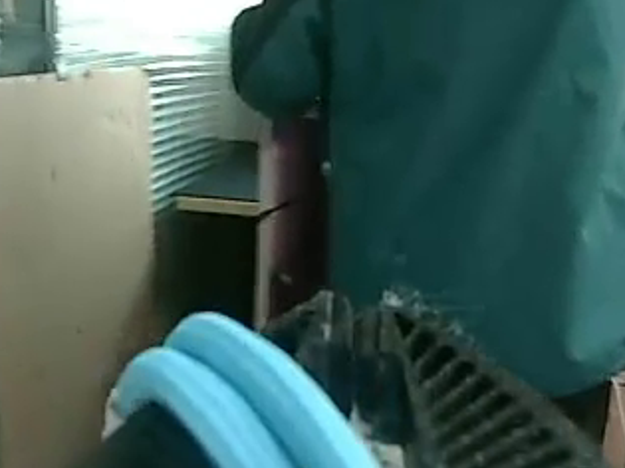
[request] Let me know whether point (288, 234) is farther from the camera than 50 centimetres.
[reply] yep
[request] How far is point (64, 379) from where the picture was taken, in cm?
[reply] 126.6 centimetres
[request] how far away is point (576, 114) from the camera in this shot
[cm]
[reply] 82.4 centimetres
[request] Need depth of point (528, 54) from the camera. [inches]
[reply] 32.4 inches
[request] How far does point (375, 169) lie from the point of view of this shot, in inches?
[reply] 36.6 inches
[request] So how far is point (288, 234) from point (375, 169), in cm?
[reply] 24.7 centimetres
